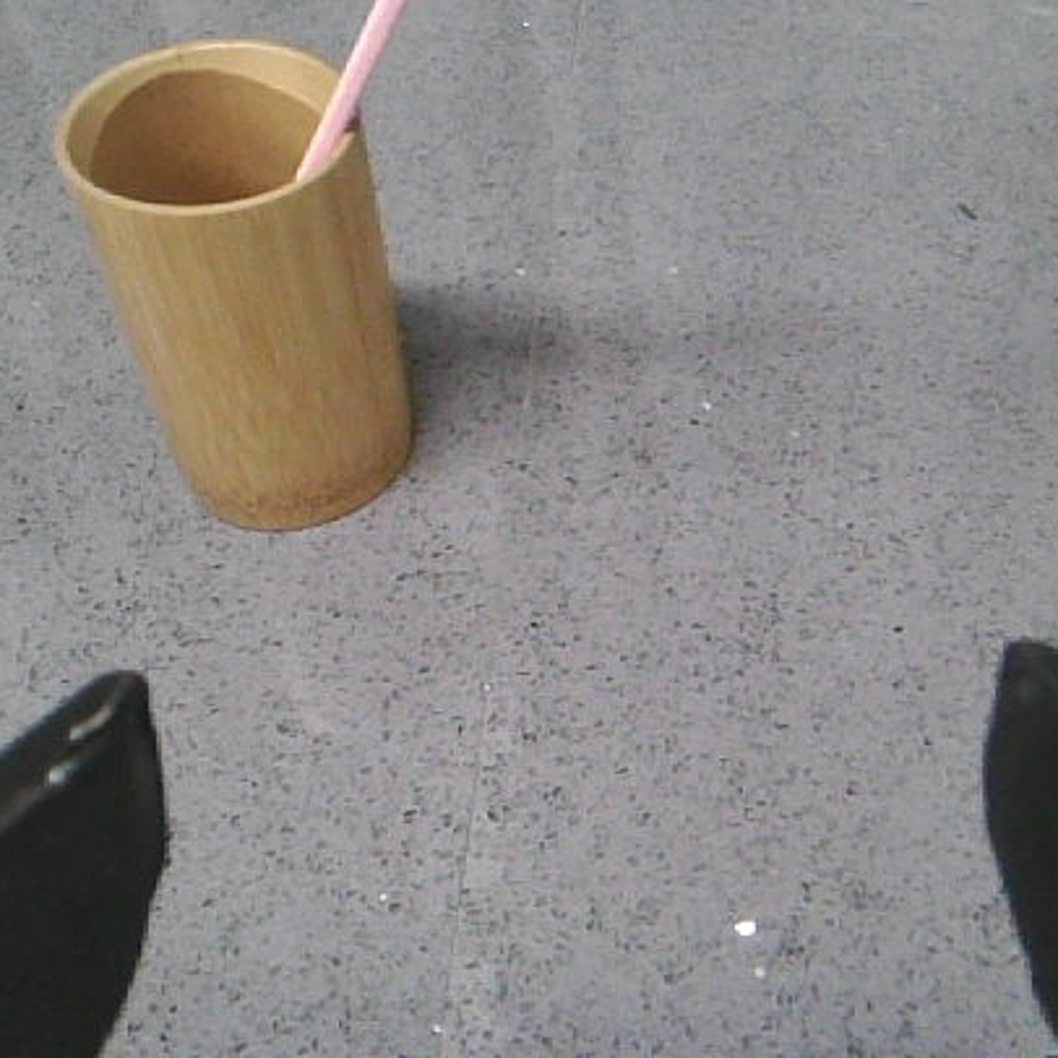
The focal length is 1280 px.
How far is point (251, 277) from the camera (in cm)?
32.9
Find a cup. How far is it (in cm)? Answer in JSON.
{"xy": [246, 274], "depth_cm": 32.8}
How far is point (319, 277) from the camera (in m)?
0.34
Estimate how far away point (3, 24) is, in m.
0.63
